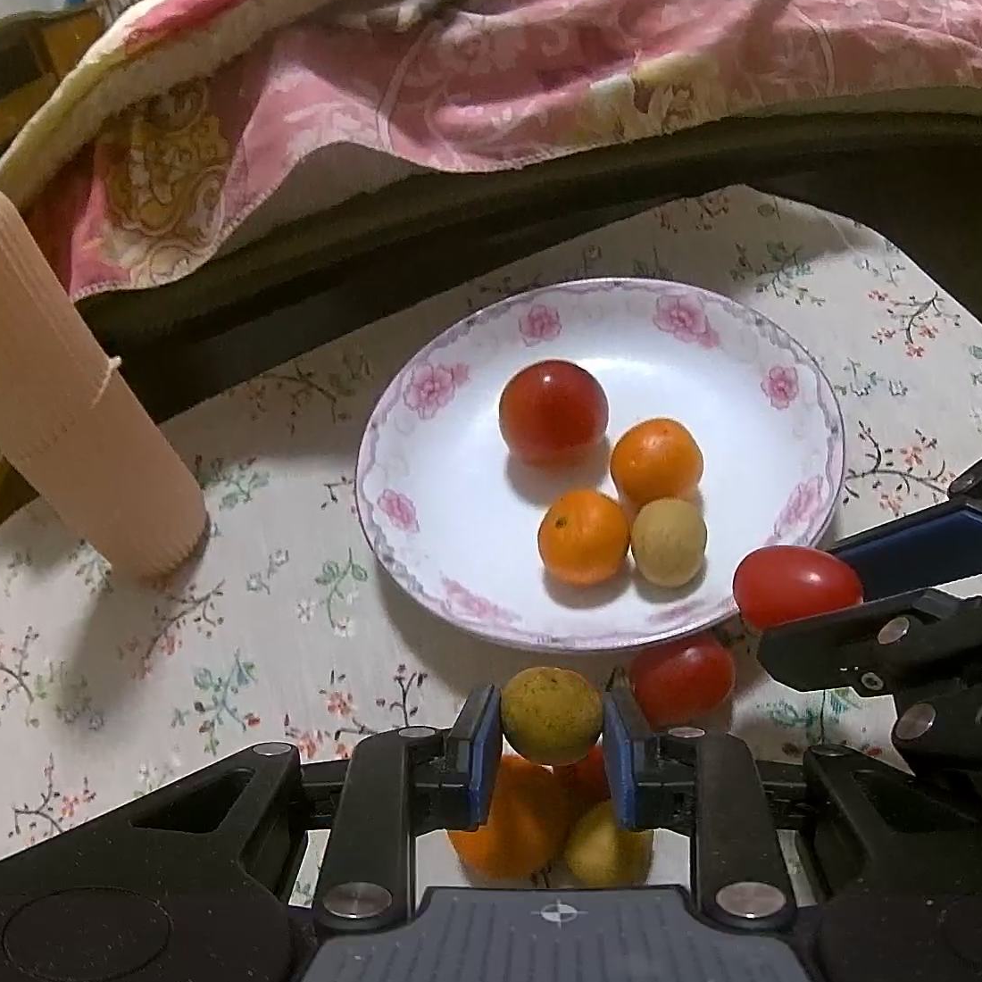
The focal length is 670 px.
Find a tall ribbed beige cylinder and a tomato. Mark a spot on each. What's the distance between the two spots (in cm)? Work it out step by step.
Tall ribbed beige cylinder: pixel (38, 393), depth: about 18.0 cm
Tomato: pixel (553, 412), depth: about 24.1 cm
Offset across the image: about 18.3 cm
Depth offset = 24.1 - 18.0 = 6.1 cm
Distance = sqrt(offset across the image^2 + depth offset^2) = sqrt(18.3^2 + 6.1^2) = 19.3 cm
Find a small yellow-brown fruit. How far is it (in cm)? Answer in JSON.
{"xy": [552, 716], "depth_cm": 14.7}
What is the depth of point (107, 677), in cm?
24.3
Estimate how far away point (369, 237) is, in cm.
29.7
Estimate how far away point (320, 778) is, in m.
0.101
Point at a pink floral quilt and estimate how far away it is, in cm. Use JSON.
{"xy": [561, 80], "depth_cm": 25.1}
